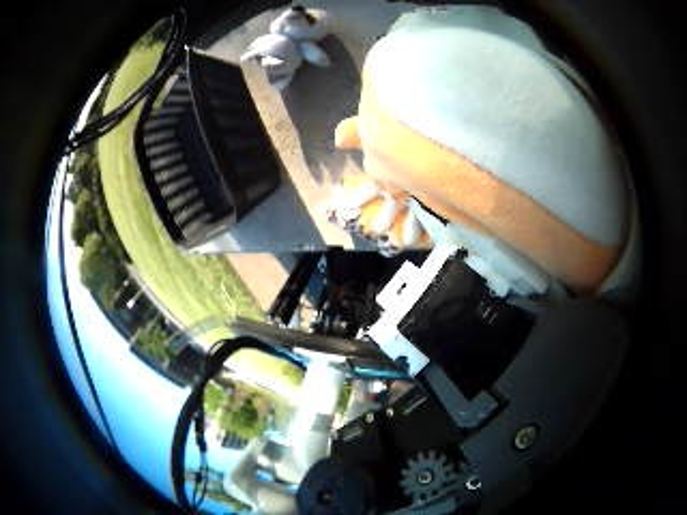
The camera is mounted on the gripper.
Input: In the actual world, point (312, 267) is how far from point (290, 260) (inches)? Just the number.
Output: 29.8
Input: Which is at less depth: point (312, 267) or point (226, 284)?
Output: point (312, 267)
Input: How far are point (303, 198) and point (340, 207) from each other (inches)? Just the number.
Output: 4.7
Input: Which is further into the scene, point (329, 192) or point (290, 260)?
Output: point (290, 260)
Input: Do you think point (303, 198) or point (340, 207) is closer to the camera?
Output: point (340, 207)
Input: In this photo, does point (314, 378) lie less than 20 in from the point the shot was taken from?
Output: yep
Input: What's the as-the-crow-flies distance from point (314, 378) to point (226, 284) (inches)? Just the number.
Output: 77.8
